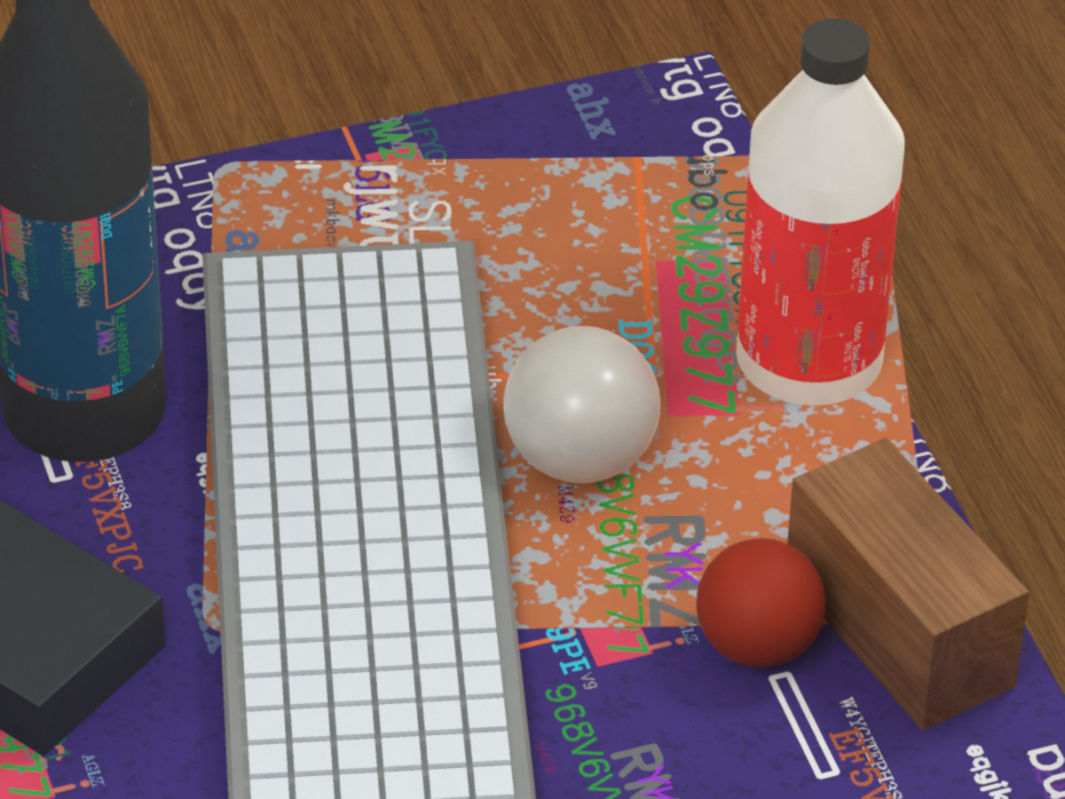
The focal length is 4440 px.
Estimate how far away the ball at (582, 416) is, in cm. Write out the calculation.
True size ≈ 7.1 cm
Edges: (582, 326), (582, 482)
Size in pixels = 482 - 326 = 156 px
Distance from the camera = focal length · true size / size in pixels = 4440 · 7.1 / 156 = 202.1 cm
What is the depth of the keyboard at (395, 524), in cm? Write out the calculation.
True size ≈ 13.0 cm
Edges: (215, 533), (504, 519)
Size in pixels = √((504 - 215)² + (533 - 519)²) = 289 px
Distance from the camera = focal length · true size / size in pixels = 4440 · 13.0 / 289 = 199.7 cm
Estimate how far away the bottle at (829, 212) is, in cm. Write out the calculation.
True size ≈ 6.9 cm
Edges: (745, 206), (897, 217)
Size in pixels = √((897 - 745)² + (217 - 206)²) = 152 px
Distance from the camera = focal length · true size / size in pixels = 4440 · 6.9 / 152 = 201.6 cm
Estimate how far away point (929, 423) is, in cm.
334.9
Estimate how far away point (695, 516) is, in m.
2.022
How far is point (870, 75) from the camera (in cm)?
363.1
